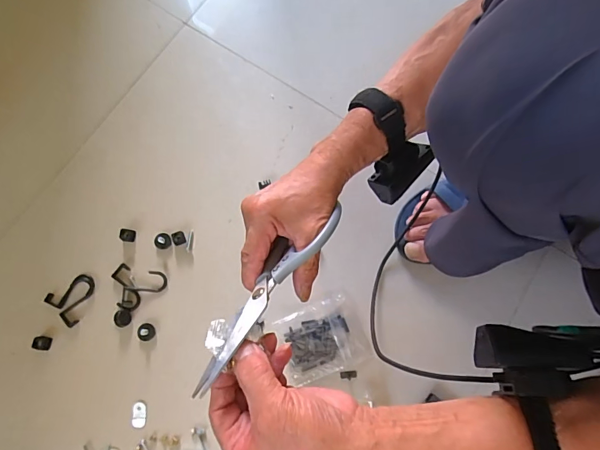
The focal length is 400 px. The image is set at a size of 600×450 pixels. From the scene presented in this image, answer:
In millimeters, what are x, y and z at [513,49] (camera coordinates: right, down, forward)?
(83, -68, 157)

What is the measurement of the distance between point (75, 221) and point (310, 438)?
0.407 meters

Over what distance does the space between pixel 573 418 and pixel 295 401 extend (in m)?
0.177

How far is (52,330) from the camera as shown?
0.482 metres

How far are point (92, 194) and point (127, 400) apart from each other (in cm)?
25.9

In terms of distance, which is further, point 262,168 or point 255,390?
point 262,168

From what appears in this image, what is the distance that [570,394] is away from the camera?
0.874 feet

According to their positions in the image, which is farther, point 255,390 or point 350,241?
point 350,241

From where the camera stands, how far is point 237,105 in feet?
1.849

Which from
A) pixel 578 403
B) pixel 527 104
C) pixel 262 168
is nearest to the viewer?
pixel 527 104

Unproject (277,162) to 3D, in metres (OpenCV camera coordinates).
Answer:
(-0.031, -0.085, 0.545)

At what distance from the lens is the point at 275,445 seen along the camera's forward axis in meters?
0.266

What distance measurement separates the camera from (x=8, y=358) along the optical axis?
1.542 feet

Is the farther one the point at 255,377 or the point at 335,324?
the point at 335,324

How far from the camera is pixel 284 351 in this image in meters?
0.315

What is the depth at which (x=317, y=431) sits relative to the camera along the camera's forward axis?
0.261 metres

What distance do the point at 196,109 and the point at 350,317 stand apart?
0.349 m

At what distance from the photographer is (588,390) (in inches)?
10.56

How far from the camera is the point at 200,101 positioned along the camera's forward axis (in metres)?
0.558

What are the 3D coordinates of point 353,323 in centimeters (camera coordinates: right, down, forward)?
(6.7, 12.3, 50.2)

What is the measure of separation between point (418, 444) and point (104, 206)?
44.4 centimetres

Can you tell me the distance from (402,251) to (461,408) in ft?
0.822

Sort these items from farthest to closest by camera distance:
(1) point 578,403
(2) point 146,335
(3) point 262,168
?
(3) point 262,168, (2) point 146,335, (1) point 578,403
